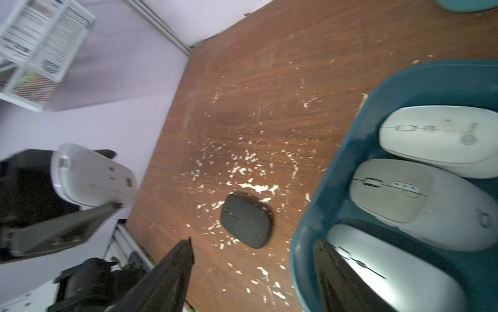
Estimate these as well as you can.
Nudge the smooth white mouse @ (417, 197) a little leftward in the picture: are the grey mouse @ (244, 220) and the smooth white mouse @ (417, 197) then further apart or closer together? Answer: Closer together.
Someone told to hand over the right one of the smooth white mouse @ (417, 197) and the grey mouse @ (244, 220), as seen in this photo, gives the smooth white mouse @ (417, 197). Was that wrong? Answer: No.
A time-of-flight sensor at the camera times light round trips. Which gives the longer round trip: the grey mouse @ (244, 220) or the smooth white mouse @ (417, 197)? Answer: The grey mouse.
